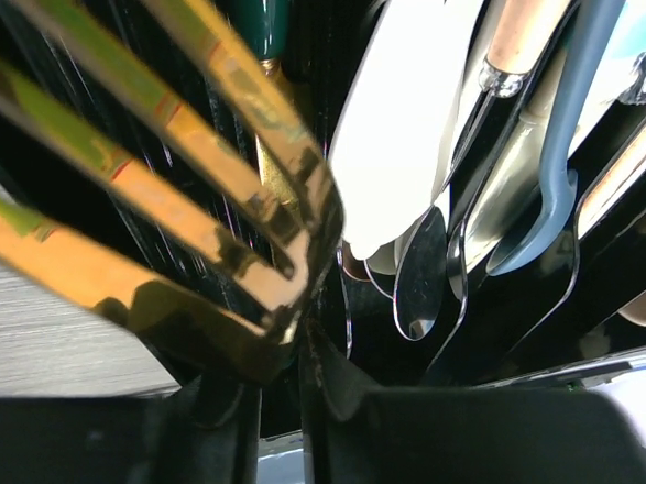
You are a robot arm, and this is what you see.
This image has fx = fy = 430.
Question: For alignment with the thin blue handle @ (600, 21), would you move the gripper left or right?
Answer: Right.

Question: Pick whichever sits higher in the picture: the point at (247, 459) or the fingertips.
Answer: The fingertips.

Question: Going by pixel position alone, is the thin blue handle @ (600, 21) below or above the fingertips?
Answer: Above.

